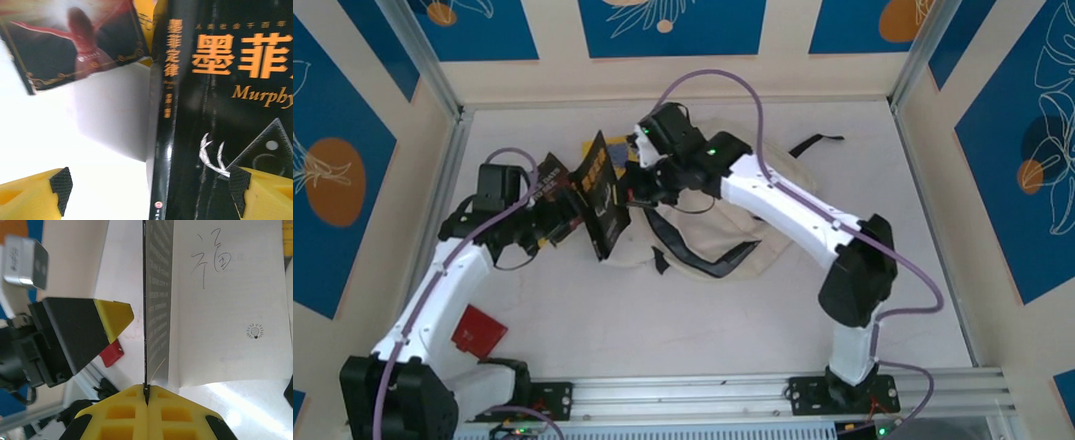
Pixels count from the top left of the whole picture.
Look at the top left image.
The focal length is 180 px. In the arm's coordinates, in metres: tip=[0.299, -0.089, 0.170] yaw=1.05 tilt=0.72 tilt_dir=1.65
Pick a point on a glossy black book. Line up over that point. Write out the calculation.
Glossy black book: at (206, 114)
Going straight down, the gripper lands at: (74, 131)
Error right in the picture ≈ 0.049 m
Error up in the picture ≈ 0.028 m
Picture right, in the arm's axes = (cos(yaw), sin(yaw)) = (cos(1.05), sin(1.05)) = (0.498, 0.867)
Picture up, in the arm's axes = (-sin(yaw), cos(yaw)) = (-0.867, 0.498)
Move = error right × picture right + error up × picture up = 0.049 × (0.498, 0.867) + 0.028 × (-0.867, 0.498) = (0.000, 0.056) m
Goal = tip + move = (0.299, -0.089) + (0.000, 0.056) = (0.299, -0.033) m
Distance to move = √(0.000² + 0.056²) = 0.056 m
Lined up before moving (within 0.02 m)? 0.056 ≥ 0.02, so no
